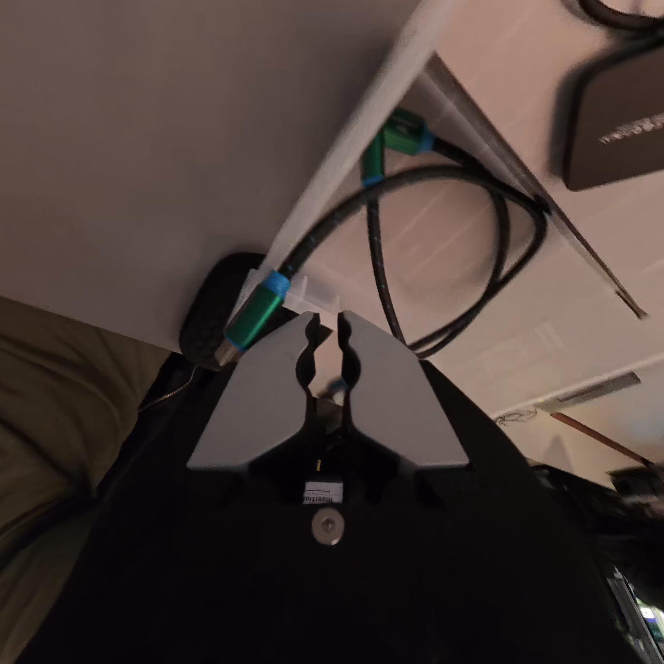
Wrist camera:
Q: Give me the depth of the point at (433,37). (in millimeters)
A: approximately 67 mm
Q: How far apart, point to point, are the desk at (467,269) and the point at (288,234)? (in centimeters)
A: approximately 18 cm
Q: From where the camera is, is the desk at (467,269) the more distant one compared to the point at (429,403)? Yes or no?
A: yes
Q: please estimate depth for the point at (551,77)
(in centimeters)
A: approximately 14 cm
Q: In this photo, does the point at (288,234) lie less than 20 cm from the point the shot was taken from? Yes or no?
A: yes
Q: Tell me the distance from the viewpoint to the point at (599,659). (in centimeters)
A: approximately 4 cm
